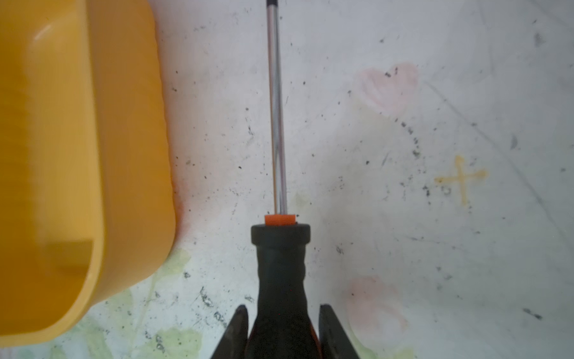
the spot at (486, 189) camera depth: 12.2 centimetres
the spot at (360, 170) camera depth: 13.8 centimetres
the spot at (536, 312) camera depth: 11.2 centimetres
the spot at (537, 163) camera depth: 11.9 centimetres
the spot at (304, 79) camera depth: 15.1 centimetres
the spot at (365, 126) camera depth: 14.0 centimetres
